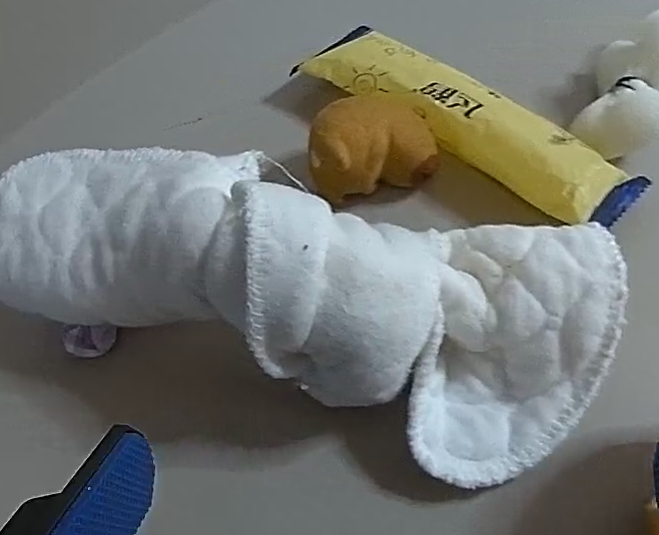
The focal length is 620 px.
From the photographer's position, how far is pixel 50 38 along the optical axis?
0.27 meters

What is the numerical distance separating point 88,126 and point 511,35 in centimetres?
21.0

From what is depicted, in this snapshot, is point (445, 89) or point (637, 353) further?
point (445, 89)

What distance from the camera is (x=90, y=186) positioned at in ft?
0.55

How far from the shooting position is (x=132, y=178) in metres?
0.16

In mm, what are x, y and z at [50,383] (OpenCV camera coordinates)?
(-95, 38, 193)

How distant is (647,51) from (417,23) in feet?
0.40

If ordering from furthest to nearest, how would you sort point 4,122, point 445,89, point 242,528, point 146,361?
point 4,122 → point 445,89 → point 146,361 → point 242,528

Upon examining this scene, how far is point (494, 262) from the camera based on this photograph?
17.1 cm

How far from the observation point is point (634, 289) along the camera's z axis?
0.19m

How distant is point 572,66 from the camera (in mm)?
268

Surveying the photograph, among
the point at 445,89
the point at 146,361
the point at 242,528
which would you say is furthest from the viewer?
the point at 445,89

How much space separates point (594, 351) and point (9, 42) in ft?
0.90

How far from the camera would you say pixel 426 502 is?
0.16 metres

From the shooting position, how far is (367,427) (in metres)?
0.17

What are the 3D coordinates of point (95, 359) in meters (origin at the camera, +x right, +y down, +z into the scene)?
(-0.079, 0.030, 0.196)

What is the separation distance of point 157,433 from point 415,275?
0.301 feet

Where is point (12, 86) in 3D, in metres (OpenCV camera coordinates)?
(-0.156, -0.087, 0.264)

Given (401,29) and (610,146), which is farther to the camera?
(401,29)

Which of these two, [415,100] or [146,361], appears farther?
[415,100]

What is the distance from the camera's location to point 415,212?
0.722ft

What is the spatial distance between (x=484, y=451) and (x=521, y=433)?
12mm

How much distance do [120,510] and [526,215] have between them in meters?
0.17
